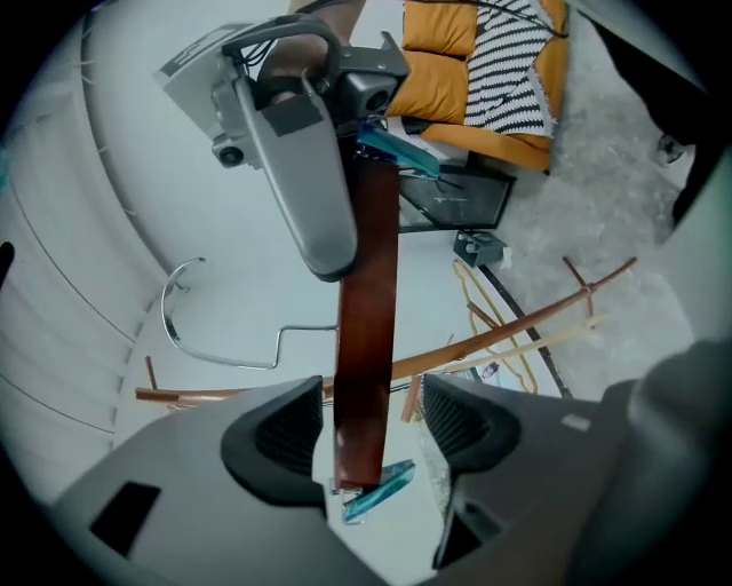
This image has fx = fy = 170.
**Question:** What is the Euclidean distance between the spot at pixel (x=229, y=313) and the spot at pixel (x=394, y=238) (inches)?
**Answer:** Estimated: 54.3 in.

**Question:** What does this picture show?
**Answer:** It shows a wide-angle view from a gripper, with a long reddish-brown strip stretching between its jaws and another grey device in a room with an orange sofa.

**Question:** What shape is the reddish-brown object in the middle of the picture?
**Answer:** It is a long, flat, narrow strip.

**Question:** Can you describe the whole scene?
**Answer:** A fisheye view shows a gripper's dark-padded jaws at the bottom, with a long reddish-brown strip running up the middle towards another grey gripper-like device. Behind them are white walls, a wooden pole, a bent metal rail and pale curtain-like folds on the left. At the top right, an orange sofa with a black-and-white striped throw stands on a grey floor.

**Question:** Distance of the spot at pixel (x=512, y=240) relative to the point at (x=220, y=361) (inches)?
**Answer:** Estimated: 80.2 in.

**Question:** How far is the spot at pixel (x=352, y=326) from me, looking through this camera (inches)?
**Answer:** Depth: 3.9 in.

